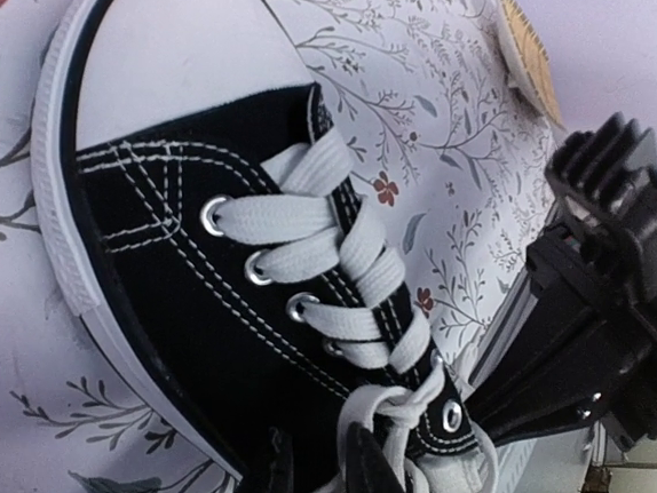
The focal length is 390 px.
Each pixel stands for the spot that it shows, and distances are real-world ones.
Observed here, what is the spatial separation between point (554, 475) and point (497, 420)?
425 mm

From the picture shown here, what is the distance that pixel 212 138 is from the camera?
83 mm

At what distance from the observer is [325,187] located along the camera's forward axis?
3.65 inches

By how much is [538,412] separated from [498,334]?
160 millimetres

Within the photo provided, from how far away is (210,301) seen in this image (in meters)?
0.087

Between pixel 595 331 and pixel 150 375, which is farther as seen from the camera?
pixel 595 331

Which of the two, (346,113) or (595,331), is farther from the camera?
(346,113)

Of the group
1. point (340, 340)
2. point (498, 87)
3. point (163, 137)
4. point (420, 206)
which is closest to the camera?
point (163, 137)

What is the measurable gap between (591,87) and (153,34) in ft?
2.098

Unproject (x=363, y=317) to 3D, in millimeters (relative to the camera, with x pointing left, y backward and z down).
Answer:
(-9, -97, 18)

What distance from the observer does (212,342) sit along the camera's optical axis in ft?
0.288

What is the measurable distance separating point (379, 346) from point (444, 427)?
32 millimetres

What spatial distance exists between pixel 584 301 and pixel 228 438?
0.423 feet

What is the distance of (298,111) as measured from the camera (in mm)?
96

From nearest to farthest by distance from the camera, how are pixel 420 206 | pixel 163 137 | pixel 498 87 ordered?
pixel 163 137, pixel 420 206, pixel 498 87

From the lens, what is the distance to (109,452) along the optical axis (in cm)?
8.9

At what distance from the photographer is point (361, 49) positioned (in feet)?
0.636

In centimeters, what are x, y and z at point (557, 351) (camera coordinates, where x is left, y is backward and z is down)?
(-8.4, -12.3, 3.8)

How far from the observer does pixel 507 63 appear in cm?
36.6

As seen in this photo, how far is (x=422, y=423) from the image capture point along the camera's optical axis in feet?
0.318

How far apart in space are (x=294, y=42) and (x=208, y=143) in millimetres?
103

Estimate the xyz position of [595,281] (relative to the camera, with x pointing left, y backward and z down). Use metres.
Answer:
(-0.104, -0.127, 0.014)

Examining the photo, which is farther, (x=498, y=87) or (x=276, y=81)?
(x=498, y=87)
